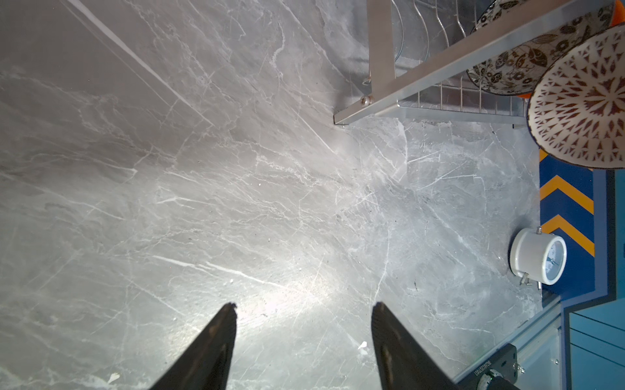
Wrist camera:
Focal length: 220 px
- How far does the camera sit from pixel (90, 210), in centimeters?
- 16.3cm
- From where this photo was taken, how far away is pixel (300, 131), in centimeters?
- 22.9cm
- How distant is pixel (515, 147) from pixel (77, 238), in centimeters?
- 61.7cm
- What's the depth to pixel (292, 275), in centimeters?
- 23.0cm
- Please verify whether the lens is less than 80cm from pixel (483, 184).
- yes
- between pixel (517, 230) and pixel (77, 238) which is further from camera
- pixel (517, 230)
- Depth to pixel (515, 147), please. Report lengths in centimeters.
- 40.4cm
